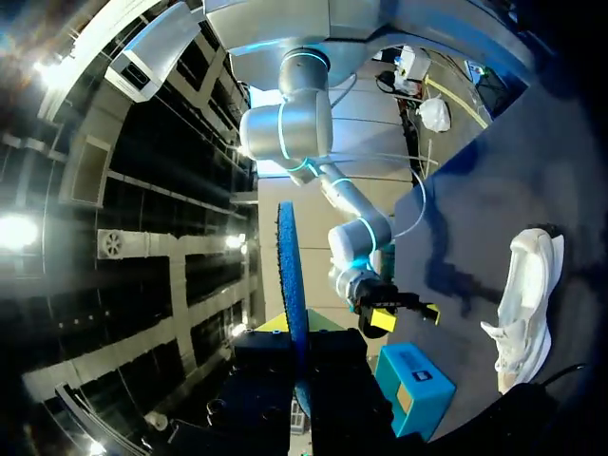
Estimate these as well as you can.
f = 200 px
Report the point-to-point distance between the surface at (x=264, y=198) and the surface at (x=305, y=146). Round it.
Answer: 1.94 m.
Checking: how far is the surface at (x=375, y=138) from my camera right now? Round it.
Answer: 2.16 m.
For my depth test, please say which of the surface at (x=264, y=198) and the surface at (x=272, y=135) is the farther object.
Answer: The surface at (x=264, y=198).
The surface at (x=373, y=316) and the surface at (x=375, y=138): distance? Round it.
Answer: 2.42 m.
